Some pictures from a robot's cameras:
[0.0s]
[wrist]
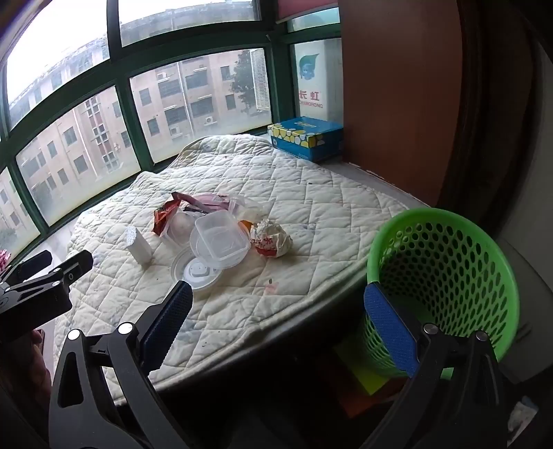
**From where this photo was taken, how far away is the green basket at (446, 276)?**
31.6 centimetres

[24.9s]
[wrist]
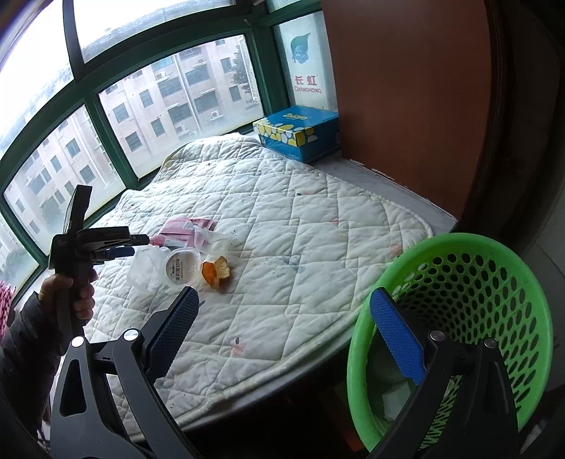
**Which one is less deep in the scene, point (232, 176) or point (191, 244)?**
Point (191, 244)

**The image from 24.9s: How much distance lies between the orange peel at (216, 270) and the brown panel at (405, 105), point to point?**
38.1 centimetres

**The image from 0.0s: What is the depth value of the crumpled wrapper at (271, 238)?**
30.9 centimetres

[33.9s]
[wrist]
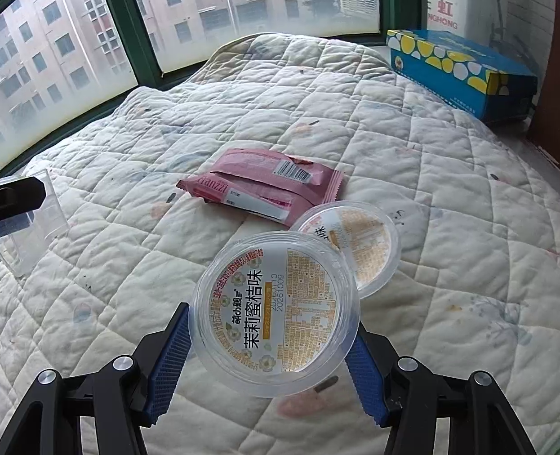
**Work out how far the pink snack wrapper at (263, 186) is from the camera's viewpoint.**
22.1 centimetres

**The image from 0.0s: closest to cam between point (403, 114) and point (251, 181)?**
Point (403, 114)

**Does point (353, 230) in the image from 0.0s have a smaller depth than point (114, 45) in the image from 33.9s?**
Yes

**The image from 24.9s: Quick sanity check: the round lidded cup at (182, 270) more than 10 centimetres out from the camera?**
Yes

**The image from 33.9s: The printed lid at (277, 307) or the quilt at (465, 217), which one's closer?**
The printed lid

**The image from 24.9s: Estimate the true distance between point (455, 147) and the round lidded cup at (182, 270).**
44.5 centimetres

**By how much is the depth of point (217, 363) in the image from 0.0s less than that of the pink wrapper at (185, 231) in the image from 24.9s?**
15.5 centimetres

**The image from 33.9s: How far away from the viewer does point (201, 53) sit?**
51.2 centimetres

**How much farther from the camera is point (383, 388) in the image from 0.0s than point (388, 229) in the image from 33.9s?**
12.9 centimetres

